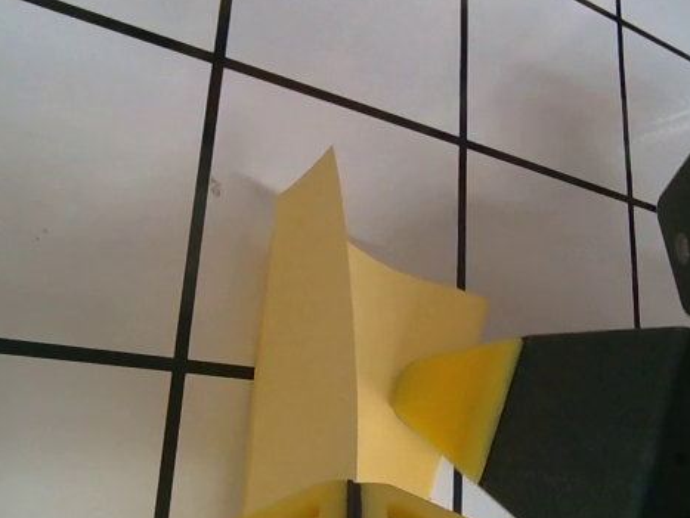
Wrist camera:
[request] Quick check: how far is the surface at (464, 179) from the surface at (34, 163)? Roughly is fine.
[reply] Roughly 6 inches.
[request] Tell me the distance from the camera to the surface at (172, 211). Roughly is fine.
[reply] Roughly 7 inches.
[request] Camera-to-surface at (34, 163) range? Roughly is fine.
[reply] Roughly 6 inches.
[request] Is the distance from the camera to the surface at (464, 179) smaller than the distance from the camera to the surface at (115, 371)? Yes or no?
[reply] No.
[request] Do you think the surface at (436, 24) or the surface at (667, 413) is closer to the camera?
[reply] The surface at (667, 413).
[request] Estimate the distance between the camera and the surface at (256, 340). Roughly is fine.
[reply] Roughly 7 inches.
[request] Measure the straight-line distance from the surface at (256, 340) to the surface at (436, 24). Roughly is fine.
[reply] Roughly 6 inches.
